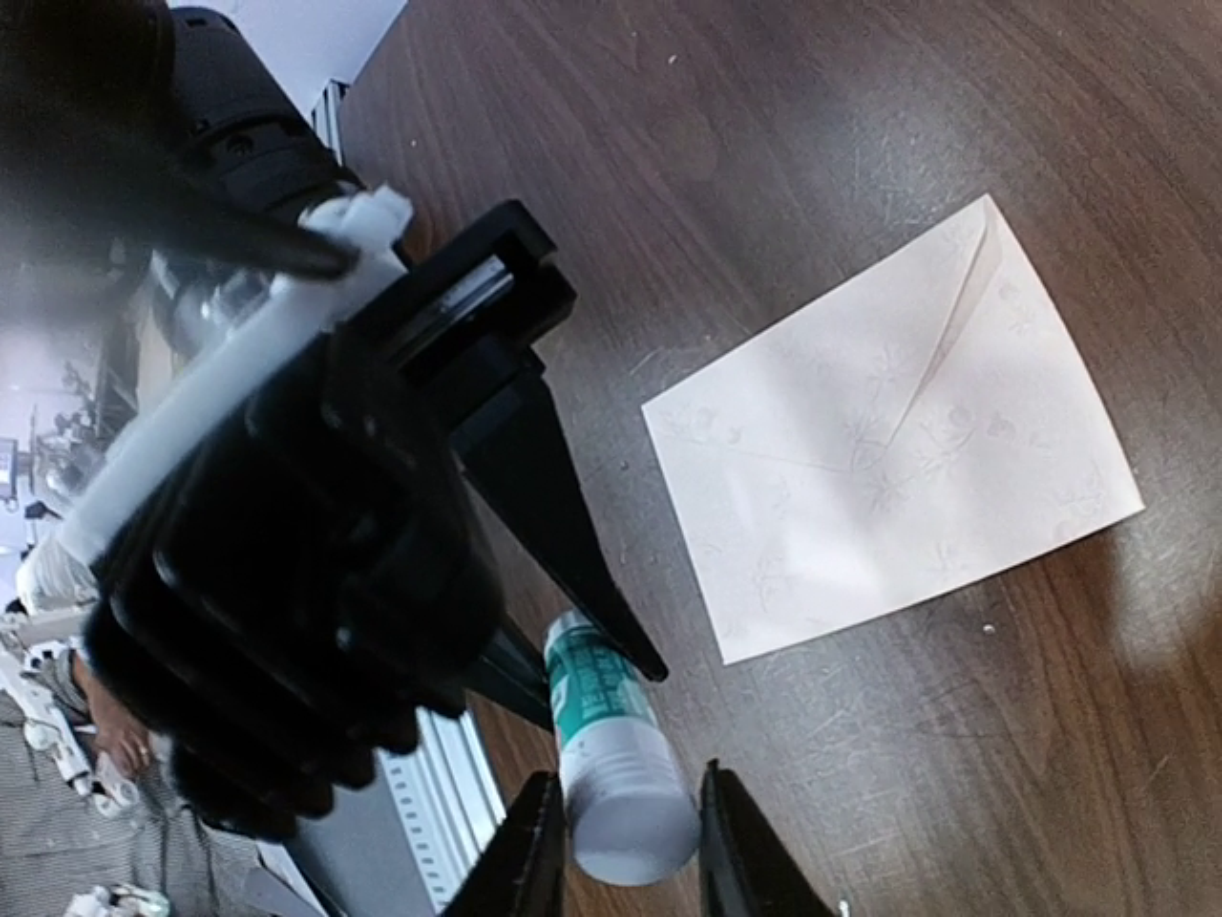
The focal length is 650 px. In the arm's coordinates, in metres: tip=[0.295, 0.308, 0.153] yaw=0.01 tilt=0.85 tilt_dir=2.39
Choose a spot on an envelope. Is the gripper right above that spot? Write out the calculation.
Envelope: pixel (909, 440)
Going straight down, the gripper lands at: (631, 801)
Error right in the image ≈ 0.009 m
Error up in the image ≈ 0.071 m
Image right, in the arm's axes = (cos(yaw), sin(yaw)) = (cos(0.01), sin(0.01)) = (1.000, 0.010)
Image up, in the arm's axes = (-sin(yaw), cos(yaw)) = (-0.010, 1.000)
Move = error right × image right + error up × image up = 0.009 × (1.000, 0.010) + 0.071 × (-0.010, 1.000) = (0.008, 0.071) m
Goal = tip + move = (0.295, 0.308) + (0.008, 0.071) = (0.303, 0.379) m
Length of the move = √(0.008² + 0.071²) = 0.071 m
Lined up (within 0.02 m)? 0.071 ≥ 0.02, so no
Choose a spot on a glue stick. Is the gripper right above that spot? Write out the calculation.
Glue stick: pixel (631, 807)
Going straight down, the gripper lands at: (631, 801)
Error right in the image ≈ 0.008 m
Error up in the image ≈ 0.004 m
Image right, in the arm's axes = (cos(yaw), sin(yaw)) = (cos(0.01), sin(0.01)) = (1.000, 0.010)
Image up, in the arm's axes = (-sin(yaw), cos(yaw)) = (-0.010, 1.000)
Move = error right × image right + error up × image up = 0.008 × (1.000, 0.010) + 0.004 × (-0.010, 1.000) = (0.008, 0.004) m
Goal = tip + move = (0.295, 0.308) + (0.008, 0.004) = (0.303, 0.312) m
Length of the move = √(0.008² + 0.004²) = 0.009 m
Lined up (within 0.02 m)? 0.009 < 0.02, so yes
